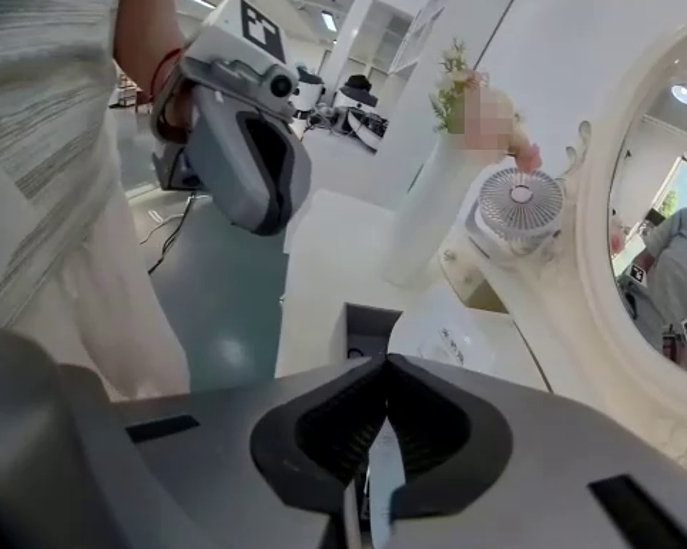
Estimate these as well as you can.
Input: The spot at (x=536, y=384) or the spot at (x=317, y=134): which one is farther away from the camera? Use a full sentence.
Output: In this photo, of the spot at (x=536, y=384) and the spot at (x=317, y=134), the more distant one is the spot at (x=317, y=134).
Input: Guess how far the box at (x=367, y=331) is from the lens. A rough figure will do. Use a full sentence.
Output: In camera coordinates, the box at (x=367, y=331) has a depth of 24 cm.
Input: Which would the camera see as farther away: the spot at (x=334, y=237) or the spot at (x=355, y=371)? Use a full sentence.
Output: As for the spot at (x=334, y=237) and the spot at (x=355, y=371), the farther away is the spot at (x=334, y=237).
